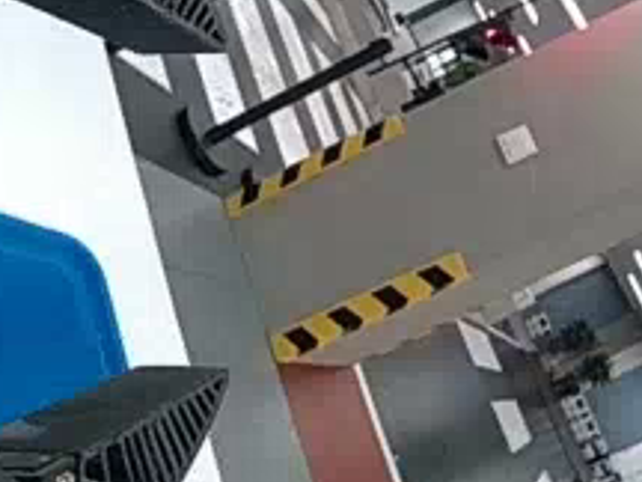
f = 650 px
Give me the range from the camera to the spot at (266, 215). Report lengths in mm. 2689 mm
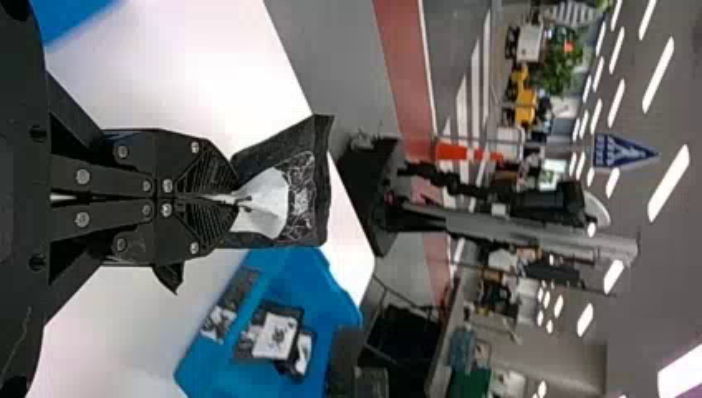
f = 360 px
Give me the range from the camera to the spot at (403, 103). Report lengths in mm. 2991 mm
